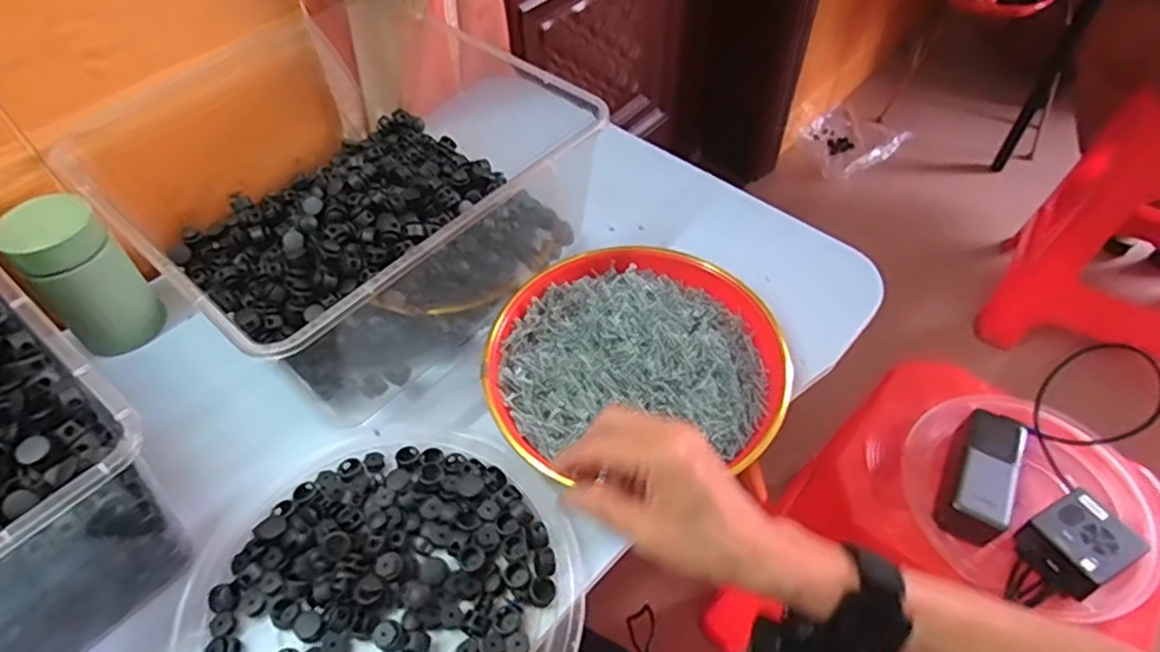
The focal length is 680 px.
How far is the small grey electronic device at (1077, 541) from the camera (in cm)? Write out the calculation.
Edges: (1005, 597), (1117, 517)
Real size ≈ 13.0 cm
Apparent size = √((1117 - 1005)² + (597 - 517)²) = 138 px
Distance from the camera = focal length · real size / apparent size = 680 · 13.0 / 138 = 64.1 cm
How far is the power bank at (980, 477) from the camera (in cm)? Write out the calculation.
Edges: (997, 413), (966, 542)
Real size ≈ 13.5 cm
Apparent size = √((997 - 966)² + (542 - 413)²) = 133 px
Distance from the camera = focal length · real size / apparent size = 680 · 13.5 / 133 = 69.0 cm
